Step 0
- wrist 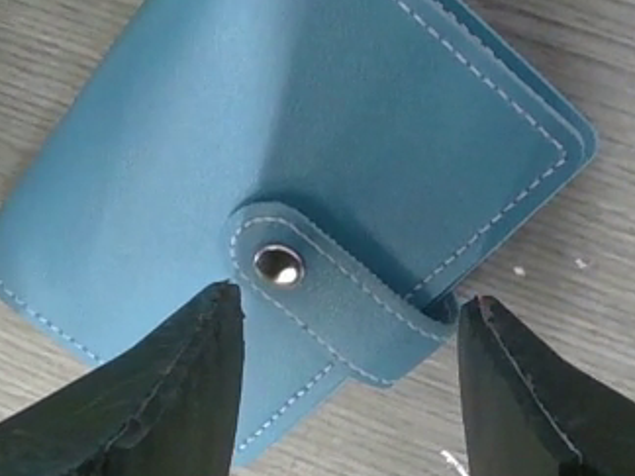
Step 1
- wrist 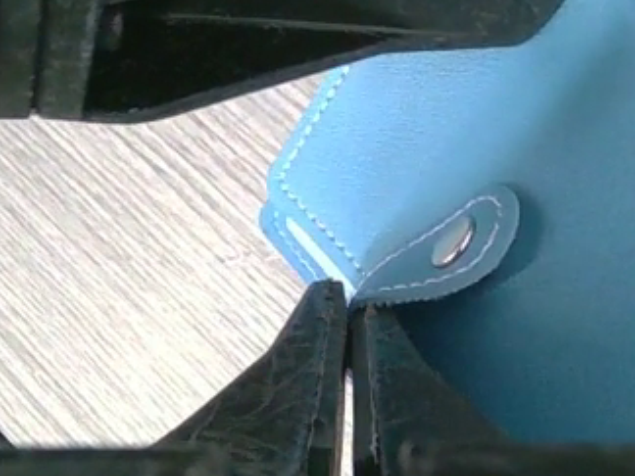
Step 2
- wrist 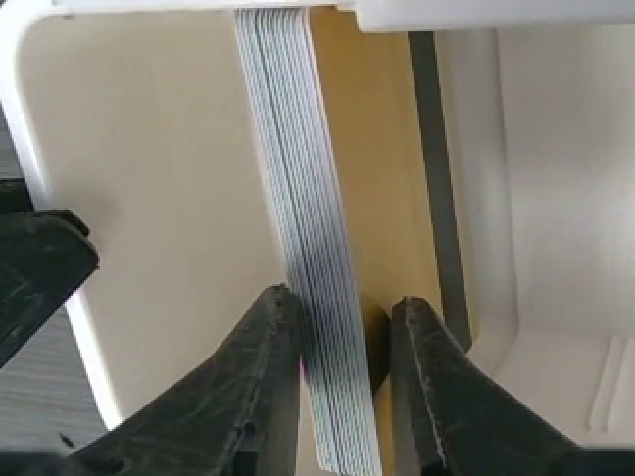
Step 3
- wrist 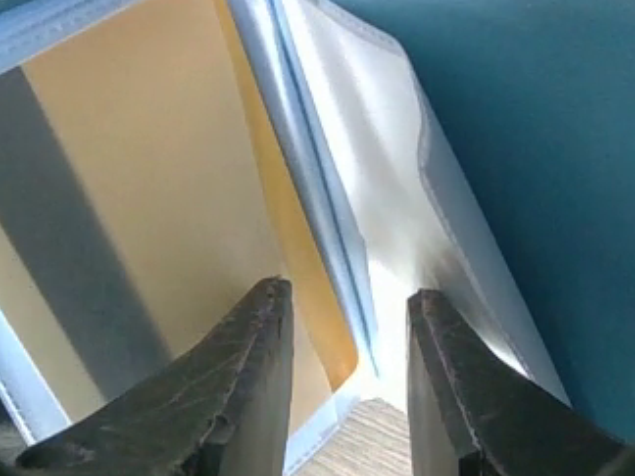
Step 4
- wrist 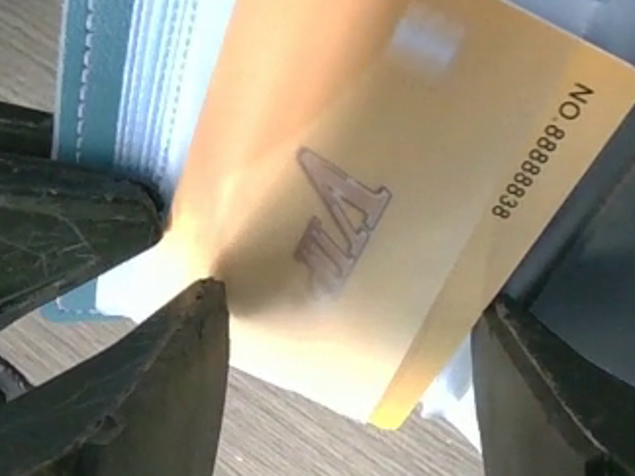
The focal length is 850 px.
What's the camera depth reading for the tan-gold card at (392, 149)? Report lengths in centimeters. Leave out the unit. 12.1
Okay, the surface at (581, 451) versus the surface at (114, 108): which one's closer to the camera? surface at (581, 451)
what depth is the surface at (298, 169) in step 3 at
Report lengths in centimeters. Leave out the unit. 15.1
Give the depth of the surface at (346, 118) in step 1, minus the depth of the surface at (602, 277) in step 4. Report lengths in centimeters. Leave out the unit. 2.3
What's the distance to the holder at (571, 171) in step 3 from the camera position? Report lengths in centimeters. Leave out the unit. 10.6
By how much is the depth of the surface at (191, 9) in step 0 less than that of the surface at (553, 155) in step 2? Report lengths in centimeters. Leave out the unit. 2.6
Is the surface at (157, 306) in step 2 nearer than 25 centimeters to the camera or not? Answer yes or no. Yes
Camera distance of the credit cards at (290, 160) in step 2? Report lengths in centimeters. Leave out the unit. 13.0
